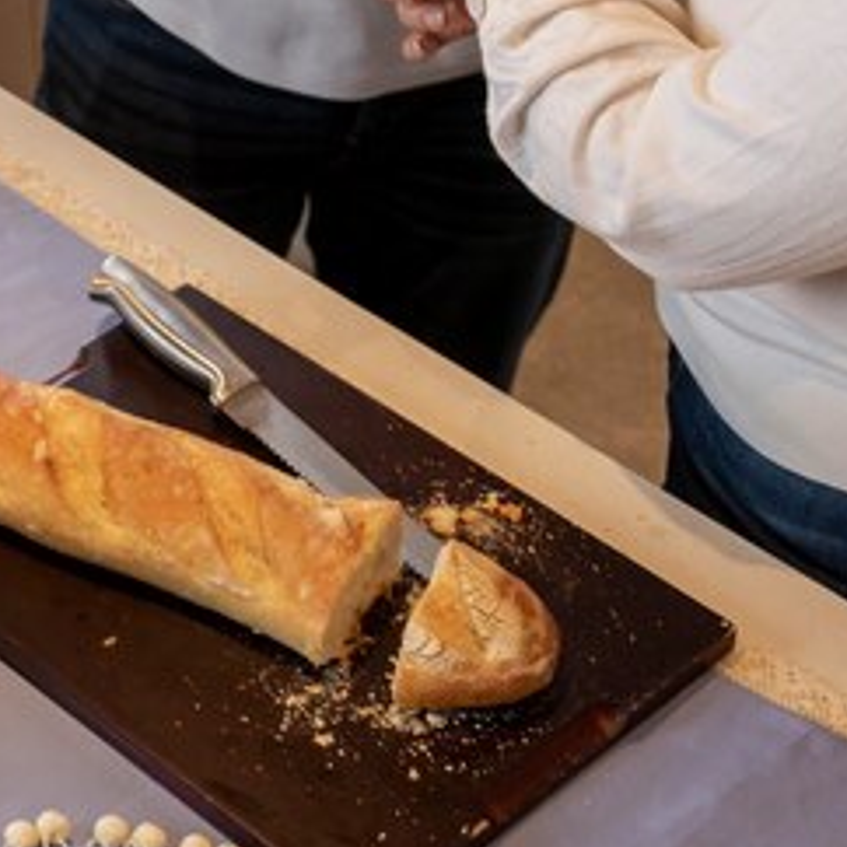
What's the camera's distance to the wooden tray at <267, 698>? It's roughly 1.30 meters from the lens.
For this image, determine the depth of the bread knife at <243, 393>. I'd say 1.40 meters.
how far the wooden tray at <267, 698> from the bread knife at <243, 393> That's roughly 0.16 meters.
